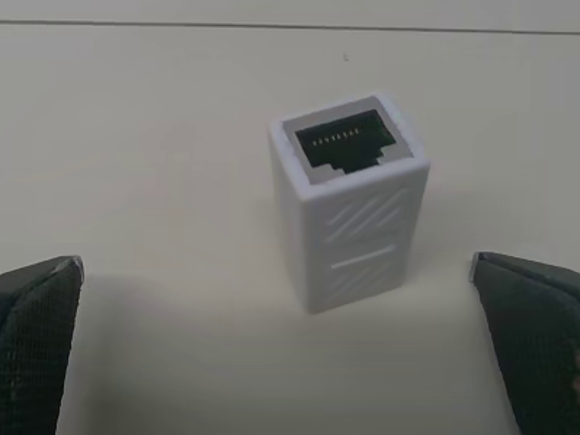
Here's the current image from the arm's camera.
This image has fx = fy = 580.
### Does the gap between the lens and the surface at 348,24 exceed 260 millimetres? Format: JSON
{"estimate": false}

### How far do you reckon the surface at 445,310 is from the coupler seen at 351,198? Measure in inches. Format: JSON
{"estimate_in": 1.3}

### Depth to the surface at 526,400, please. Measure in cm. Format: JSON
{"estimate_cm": 8.3}

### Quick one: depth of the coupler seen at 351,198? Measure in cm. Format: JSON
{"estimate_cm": 8.3}

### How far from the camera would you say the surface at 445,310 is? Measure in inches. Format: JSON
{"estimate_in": 4.0}

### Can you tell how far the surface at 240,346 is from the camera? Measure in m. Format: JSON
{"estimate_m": 0.098}

